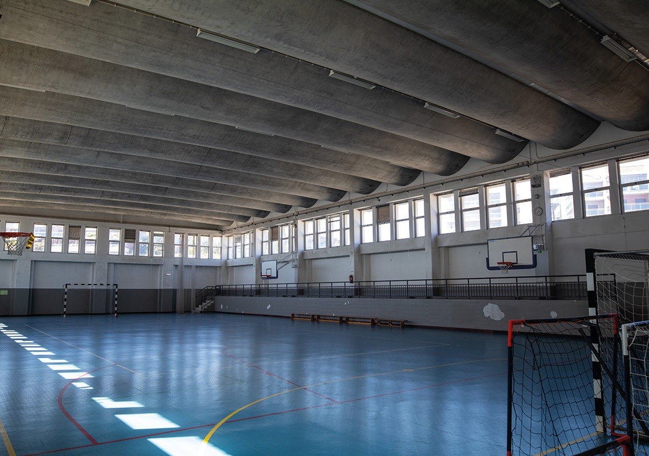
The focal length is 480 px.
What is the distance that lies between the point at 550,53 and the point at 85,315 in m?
38.3

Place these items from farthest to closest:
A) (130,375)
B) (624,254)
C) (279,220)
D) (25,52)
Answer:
(279,220)
(25,52)
(130,375)
(624,254)

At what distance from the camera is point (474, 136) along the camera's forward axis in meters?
20.9

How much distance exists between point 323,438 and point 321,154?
62.0ft

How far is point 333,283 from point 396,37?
2307 cm

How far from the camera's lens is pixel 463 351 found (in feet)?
50.0

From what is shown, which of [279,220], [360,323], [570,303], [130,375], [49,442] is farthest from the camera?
[279,220]

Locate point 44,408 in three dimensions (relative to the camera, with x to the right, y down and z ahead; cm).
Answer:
(-453, 293, 769)

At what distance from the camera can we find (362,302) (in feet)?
95.6

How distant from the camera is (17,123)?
63.8 feet

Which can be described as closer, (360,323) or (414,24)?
(414,24)

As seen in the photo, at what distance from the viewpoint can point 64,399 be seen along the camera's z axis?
27.3ft

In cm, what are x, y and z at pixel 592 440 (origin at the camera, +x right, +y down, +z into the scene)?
(351, 278, 623)

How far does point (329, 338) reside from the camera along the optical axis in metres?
19.7

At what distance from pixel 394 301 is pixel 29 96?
19.8 m

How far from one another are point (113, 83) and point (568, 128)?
17264 millimetres

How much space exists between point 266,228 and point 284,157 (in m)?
18.5

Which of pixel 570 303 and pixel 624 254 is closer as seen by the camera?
pixel 624 254

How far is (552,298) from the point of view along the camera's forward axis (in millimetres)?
20422

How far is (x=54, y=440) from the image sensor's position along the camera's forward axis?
19.9 feet

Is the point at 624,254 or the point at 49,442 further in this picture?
the point at 624,254

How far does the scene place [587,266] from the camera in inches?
280

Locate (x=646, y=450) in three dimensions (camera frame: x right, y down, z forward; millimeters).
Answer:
(3992, 2751, 5895)
